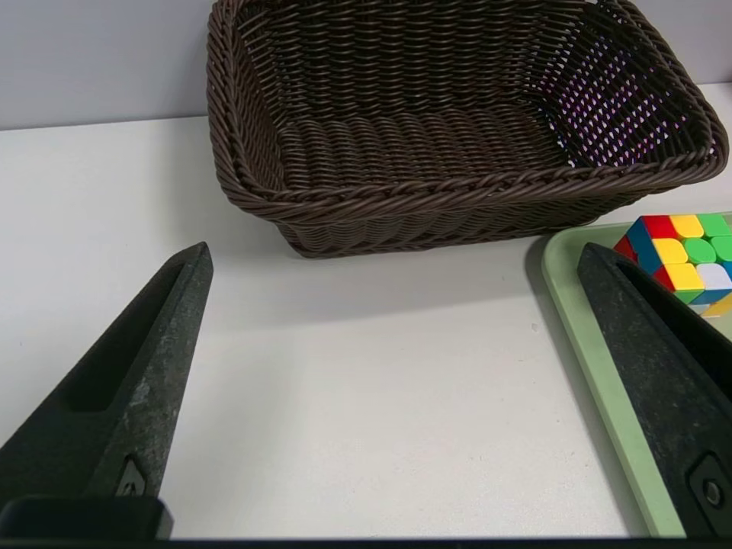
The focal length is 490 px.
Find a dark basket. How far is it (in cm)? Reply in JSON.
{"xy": [462, 115], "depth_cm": 41.9}
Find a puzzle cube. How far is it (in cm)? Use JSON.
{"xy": [691, 260], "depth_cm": 28.9}
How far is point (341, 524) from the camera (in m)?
0.26
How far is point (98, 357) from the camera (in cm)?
8.0
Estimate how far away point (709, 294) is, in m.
0.28
